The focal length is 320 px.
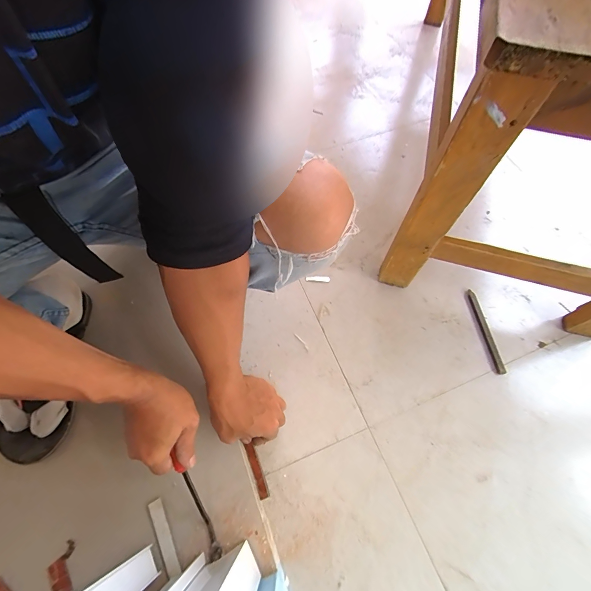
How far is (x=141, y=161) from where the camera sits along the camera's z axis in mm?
208

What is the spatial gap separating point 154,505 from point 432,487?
1.316 feet

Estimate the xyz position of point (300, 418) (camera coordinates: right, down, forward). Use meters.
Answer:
(0.008, 0.199, 0.513)

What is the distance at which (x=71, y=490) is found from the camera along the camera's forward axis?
1.472 ft

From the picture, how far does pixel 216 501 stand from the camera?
442mm

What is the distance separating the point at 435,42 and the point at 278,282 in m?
1.053

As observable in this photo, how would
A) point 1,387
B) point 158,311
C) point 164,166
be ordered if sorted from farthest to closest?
point 158,311 → point 1,387 → point 164,166

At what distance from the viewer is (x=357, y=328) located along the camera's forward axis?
58.3 centimetres

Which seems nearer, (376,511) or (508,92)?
(508,92)

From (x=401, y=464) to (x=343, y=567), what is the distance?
0.157 m

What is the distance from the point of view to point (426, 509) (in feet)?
1.520

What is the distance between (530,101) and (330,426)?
18.30 inches

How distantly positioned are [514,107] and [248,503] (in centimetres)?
54.5

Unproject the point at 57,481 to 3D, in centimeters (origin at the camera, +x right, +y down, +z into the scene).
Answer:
(-34.1, 26.7, 45.4)

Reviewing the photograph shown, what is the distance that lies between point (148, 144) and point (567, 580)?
0.705 meters

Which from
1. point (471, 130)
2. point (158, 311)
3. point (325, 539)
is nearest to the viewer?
point (471, 130)

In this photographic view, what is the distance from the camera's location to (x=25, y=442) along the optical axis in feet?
1.494

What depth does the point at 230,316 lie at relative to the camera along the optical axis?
1.055 feet

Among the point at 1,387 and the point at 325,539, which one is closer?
the point at 1,387

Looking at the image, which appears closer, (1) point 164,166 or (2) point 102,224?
(1) point 164,166

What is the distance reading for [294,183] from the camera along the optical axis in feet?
0.936

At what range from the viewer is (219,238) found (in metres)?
0.247

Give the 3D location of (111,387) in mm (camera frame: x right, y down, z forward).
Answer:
(-187, 93, 321)
